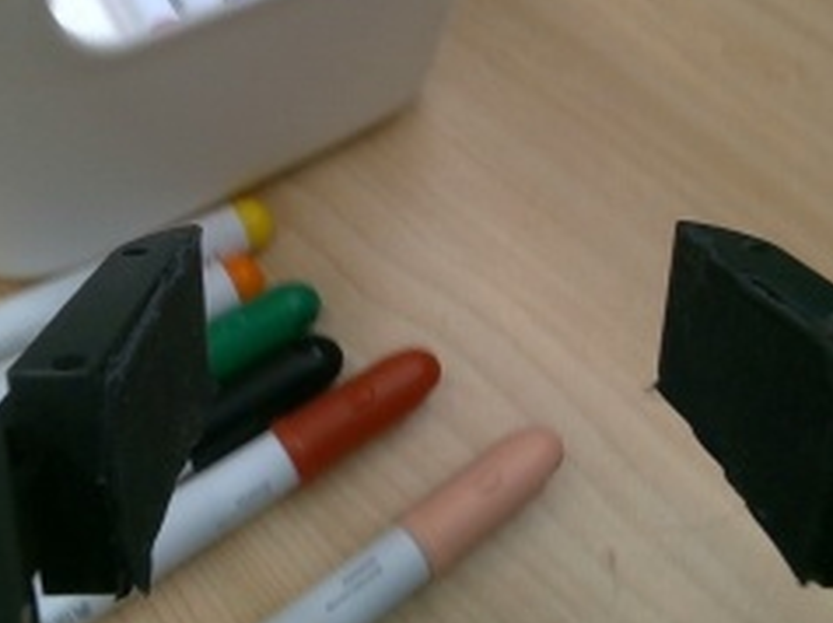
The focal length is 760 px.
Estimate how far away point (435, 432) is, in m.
0.205
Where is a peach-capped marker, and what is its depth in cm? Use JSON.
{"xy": [477, 502], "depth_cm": 18.2}
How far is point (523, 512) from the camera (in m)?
0.196
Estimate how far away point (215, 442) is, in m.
0.184
